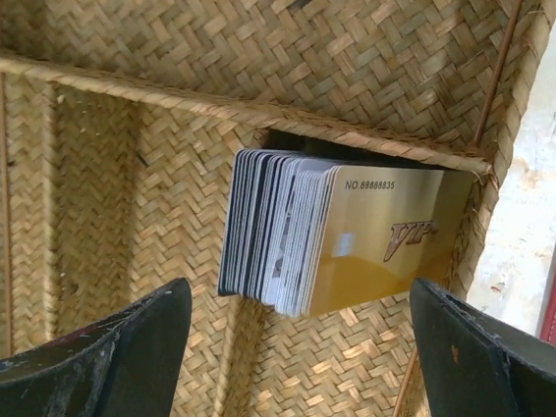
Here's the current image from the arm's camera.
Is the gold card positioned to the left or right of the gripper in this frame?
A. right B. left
A
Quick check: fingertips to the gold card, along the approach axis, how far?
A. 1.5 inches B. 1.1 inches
B
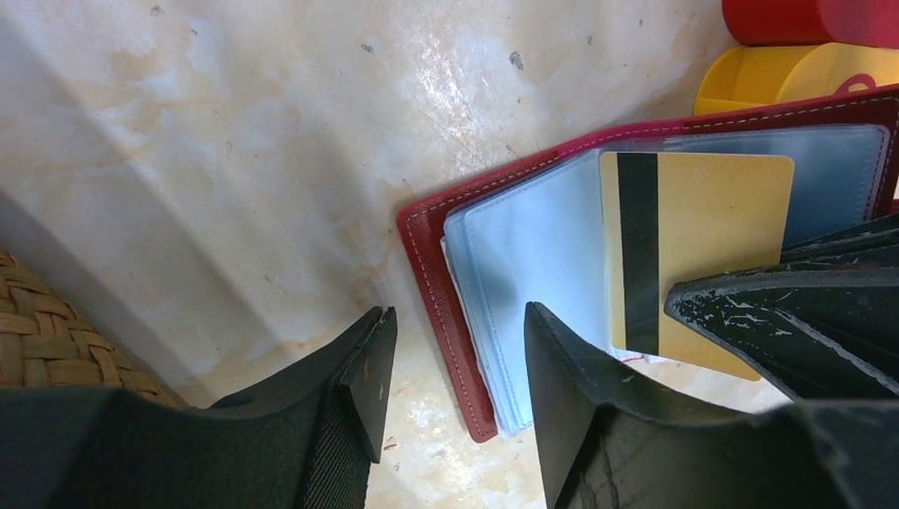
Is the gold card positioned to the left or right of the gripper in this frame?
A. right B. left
A
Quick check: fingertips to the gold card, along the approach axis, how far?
0.9 inches
